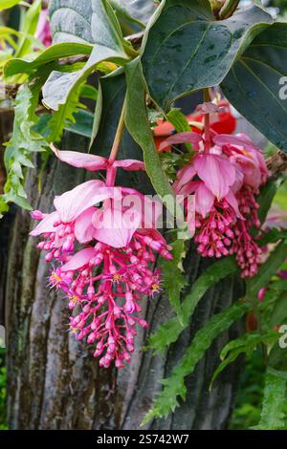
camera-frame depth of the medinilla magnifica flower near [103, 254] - 3.2 feet.
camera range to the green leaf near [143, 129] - 3.2 feet.
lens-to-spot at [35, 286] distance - 4.6 feet.
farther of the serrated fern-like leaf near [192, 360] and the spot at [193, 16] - The serrated fern-like leaf near [192, 360].
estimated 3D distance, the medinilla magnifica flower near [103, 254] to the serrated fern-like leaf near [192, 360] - 1.2 feet.
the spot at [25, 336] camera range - 4.8 feet.
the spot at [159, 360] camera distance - 4.5 feet.
